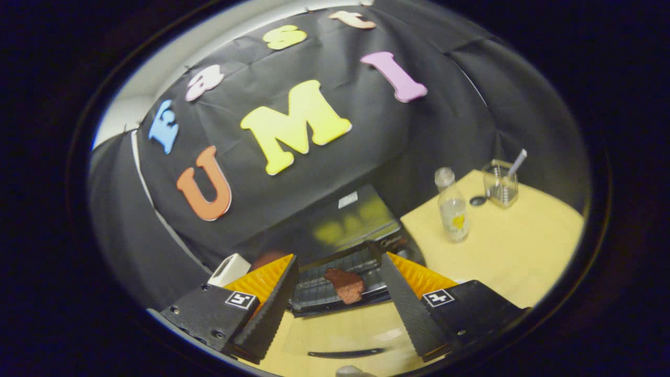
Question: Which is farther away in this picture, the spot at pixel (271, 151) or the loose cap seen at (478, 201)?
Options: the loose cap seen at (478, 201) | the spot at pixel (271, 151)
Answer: the spot at pixel (271, 151)

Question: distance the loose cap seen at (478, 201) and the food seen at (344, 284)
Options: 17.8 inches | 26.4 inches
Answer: 17.8 inches

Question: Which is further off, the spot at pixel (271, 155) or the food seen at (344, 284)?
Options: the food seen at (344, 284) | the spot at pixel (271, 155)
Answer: the spot at pixel (271, 155)

